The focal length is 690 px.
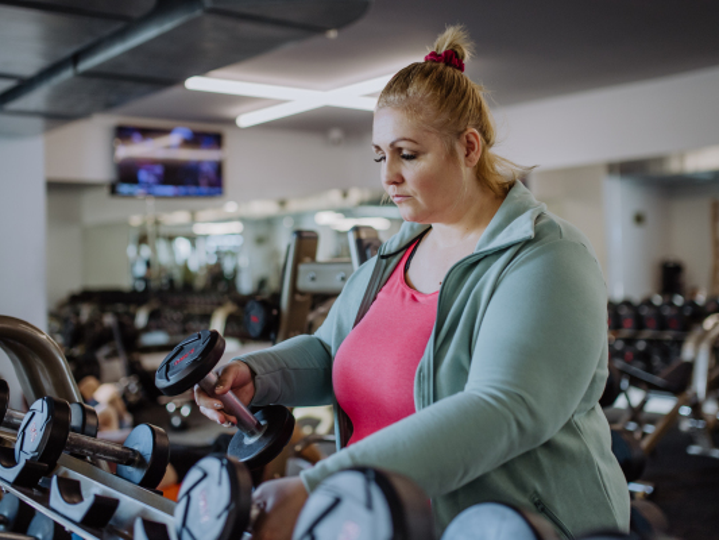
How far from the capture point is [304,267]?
108 inches

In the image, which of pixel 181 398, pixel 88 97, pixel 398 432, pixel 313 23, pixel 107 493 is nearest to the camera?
pixel 398 432

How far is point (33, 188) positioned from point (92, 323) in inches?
44.5

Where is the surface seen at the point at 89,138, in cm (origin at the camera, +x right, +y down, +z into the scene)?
(-266, -130, 681)

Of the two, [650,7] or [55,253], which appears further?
[55,253]

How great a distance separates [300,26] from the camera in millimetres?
2761

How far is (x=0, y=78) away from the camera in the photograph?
3608 millimetres

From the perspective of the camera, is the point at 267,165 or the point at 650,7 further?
the point at 267,165

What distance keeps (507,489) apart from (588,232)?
239 inches

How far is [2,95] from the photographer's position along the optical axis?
4164 millimetres

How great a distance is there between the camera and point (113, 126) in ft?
22.7

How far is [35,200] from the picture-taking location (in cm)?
530

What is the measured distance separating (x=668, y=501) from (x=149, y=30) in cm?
356

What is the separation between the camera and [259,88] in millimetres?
5560

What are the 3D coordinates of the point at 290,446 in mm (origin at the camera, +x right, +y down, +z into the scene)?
(-280, 717, 2802)

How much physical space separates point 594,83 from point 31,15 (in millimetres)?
4832

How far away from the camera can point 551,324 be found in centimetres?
85

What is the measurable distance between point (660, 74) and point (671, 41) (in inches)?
39.7

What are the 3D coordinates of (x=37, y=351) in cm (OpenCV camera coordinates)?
(-68, 17, 147)

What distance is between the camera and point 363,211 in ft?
26.9

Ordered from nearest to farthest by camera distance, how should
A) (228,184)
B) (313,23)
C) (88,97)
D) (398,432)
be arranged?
(398,432) < (313,23) < (88,97) < (228,184)

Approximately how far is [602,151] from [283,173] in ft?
11.7
